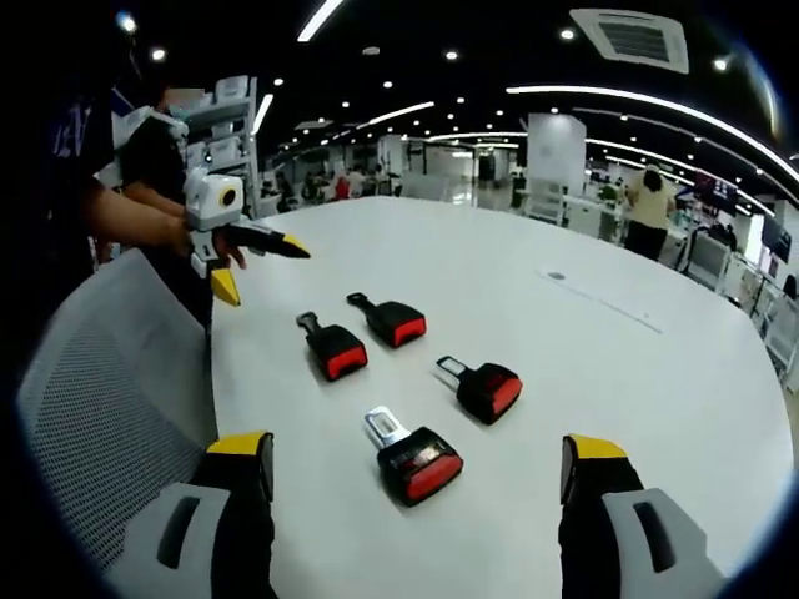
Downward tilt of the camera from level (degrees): 28 deg
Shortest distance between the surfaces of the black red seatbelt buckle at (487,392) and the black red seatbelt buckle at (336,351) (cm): 7 cm
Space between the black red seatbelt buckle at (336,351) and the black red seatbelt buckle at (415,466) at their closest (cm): 6 cm
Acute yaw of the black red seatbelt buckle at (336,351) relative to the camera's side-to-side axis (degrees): 48 deg
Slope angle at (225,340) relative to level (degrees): 0 deg
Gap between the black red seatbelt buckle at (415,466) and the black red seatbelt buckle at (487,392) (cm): 5 cm
